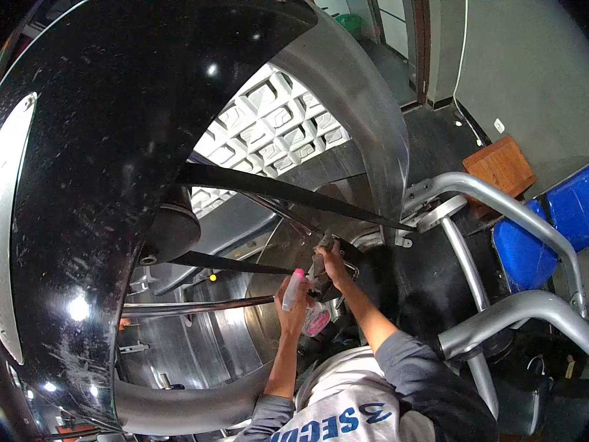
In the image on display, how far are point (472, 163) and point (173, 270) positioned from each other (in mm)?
1737

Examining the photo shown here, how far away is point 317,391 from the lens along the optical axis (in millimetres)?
394

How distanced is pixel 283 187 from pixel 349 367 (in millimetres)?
420

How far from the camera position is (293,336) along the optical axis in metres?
0.395

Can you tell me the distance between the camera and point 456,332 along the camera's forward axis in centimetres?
26.4

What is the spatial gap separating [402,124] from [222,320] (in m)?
1.752

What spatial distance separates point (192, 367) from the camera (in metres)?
1.616

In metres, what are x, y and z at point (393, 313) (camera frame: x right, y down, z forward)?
(0.596, 0.551, 1.184)

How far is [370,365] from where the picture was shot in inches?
15.52

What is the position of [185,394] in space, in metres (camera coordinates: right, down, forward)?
(-0.167, 0.258, 0.235)

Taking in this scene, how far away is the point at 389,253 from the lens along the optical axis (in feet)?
4.129

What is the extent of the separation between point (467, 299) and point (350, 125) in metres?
1.288

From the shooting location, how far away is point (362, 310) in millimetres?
444

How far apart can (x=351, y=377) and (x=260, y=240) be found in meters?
1.144

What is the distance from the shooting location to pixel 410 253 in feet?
3.942

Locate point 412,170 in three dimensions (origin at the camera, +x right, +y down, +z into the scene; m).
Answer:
(0.794, -0.347, 1.360)

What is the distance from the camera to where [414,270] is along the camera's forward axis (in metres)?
1.166
